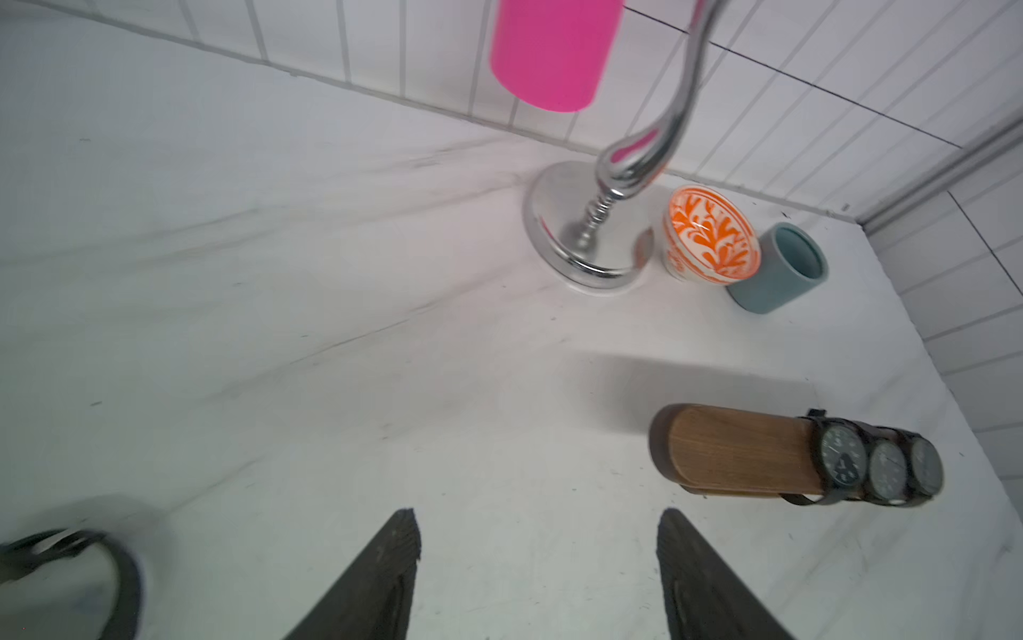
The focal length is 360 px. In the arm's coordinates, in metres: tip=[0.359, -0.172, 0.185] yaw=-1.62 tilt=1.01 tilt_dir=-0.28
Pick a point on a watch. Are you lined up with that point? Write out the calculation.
Watch: at (836, 449)
Where the gripper would land if it went straight down: (441, 529)
Offset right in the image ≈ 0.258 m
Offset up in the image ≈ 0.046 m
Image right, in the arm's axes = (cos(yaw), sin(yaw)) = (cos(-1.62), sin(-1.62)) = (-0.049, -0.999)
Image up, in the arm's axes = (-sin(yaw), cos(yaw)) = (0.999, -0.049)
Move = offset right × image right + offset up × image up = 0.258 × (-0.049, -0.999) + 0.046 × (0.999, -0.049) = (0.033, -0.260) m
New position = tip + move = (0.359, -0.172) + (0.033, -0.260) = (0.392, -0.432) m
Distance to move = √(0.033² + (-0.260)²) = 0.262 m
Lined up (within 0.02 m)? 0.262 ≥ 0.02, so no
